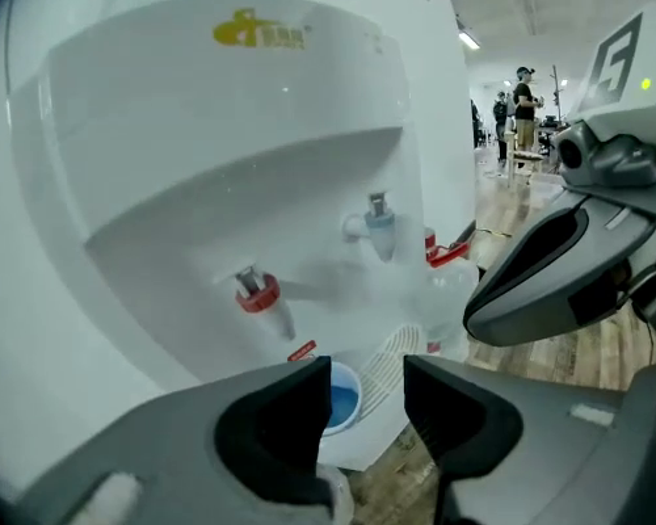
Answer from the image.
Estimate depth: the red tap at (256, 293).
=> Approx. 10.8 cm.
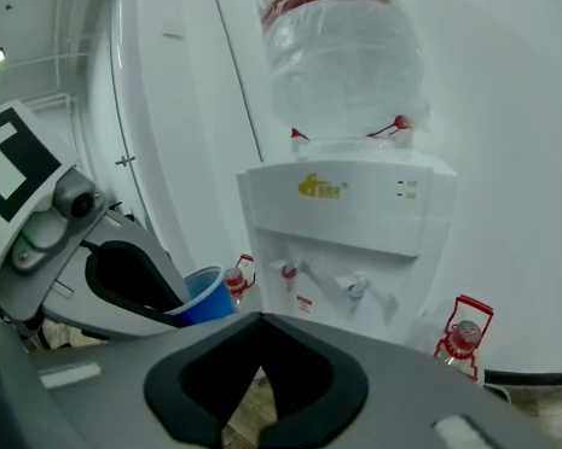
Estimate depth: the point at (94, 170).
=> Approx. 217.0 cm.
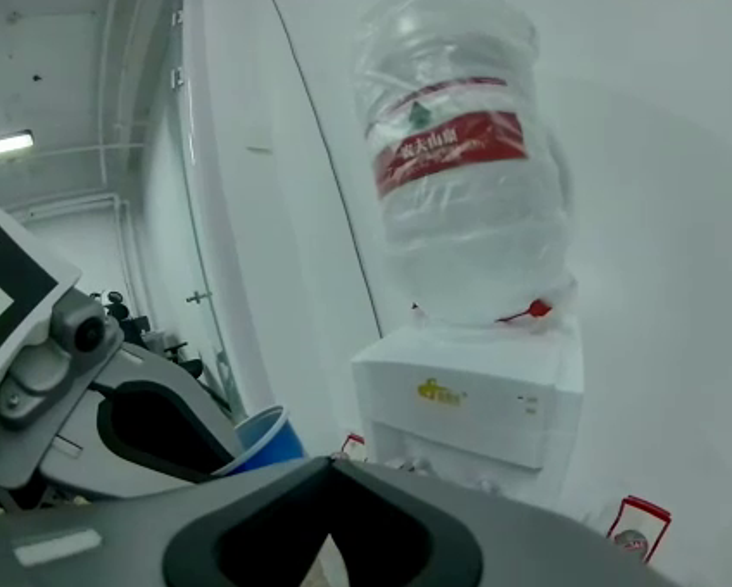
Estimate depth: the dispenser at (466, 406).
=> Approx. 26.6 cm.
